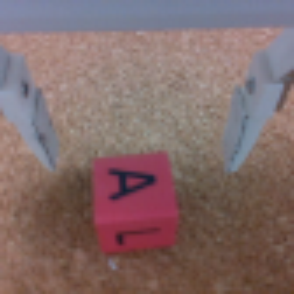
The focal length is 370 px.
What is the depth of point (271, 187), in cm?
20.2
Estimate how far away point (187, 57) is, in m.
0.27
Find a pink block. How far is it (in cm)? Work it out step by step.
Pixel: (134, 208)
Edges: (97, 206), (174, 198)
Span in the image = sqrt((174 - 97)^2 + (206 - 198)^2) = 77 px
Real span ≈ 3.1 cm
Distance from the camera = focal length * real span / span in the image = 370 * 3.1 / 77 = 14.9 cm
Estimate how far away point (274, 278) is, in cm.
17.1
